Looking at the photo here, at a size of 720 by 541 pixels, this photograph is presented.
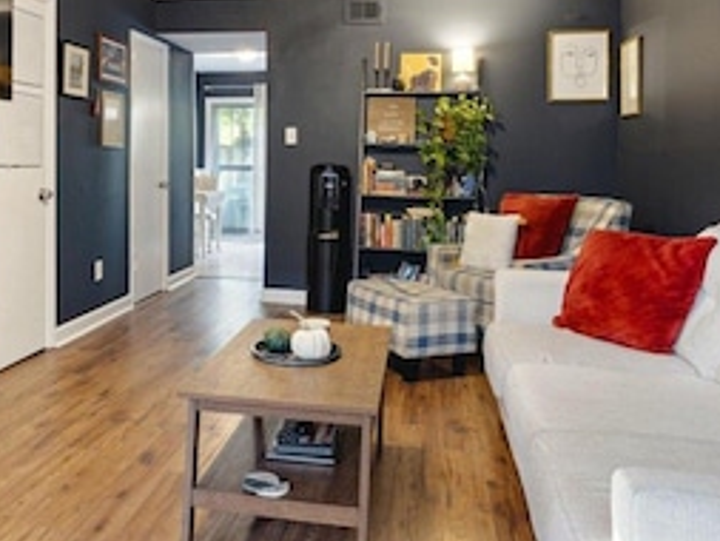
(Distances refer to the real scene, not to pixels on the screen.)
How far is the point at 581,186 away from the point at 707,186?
1.71 meters

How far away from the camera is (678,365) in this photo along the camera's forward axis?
2610 millimetres

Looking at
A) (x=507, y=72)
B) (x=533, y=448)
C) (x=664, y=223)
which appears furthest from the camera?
(x=507, y=72)

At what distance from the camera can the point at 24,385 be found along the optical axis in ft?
11.4

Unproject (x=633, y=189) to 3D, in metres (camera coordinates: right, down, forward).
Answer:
(1.77, -0.58, 4.95)

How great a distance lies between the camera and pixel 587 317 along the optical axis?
9.63 feet

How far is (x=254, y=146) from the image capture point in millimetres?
9346

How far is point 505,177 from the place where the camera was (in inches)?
214

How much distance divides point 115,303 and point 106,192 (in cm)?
80

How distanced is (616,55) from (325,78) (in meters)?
2.10

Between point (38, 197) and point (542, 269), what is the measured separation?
273 centimetres

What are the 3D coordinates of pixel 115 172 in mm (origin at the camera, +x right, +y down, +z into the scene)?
(-1759, -716, 4898)

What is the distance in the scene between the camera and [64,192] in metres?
4.19

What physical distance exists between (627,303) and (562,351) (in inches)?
13.7

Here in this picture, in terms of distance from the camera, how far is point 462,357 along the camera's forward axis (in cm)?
401

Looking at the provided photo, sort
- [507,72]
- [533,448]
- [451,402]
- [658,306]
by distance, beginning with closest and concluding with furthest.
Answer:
1. [533,448]
2. [658,306]
3. [451,402]
4. [507,72]

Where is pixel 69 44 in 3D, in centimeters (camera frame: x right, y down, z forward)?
(-179, -139, 408)

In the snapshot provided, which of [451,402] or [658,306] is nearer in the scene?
[658,306]

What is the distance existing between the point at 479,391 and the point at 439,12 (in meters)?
2.97

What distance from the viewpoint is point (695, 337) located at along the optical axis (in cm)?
265

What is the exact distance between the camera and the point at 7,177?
359 cm

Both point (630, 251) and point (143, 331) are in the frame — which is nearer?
point (630, 251)

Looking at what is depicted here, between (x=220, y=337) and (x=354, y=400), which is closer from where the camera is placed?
(x=354, y=400)
